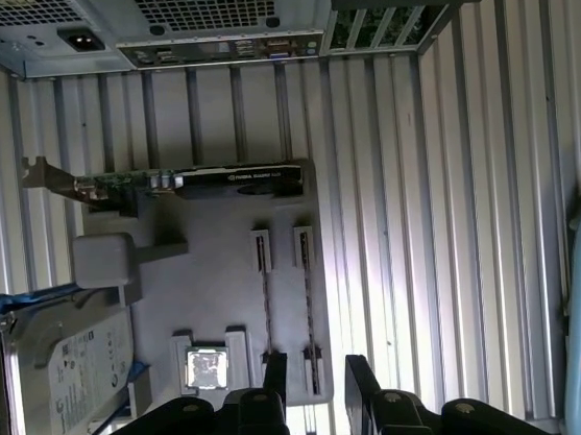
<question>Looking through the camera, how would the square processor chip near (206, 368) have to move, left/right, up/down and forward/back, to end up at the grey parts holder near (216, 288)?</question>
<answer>Right 0.8 centimetres, up 6.8 centimetres, forward 0.8 centimetres</answer>
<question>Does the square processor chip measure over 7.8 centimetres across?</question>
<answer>No</answer>
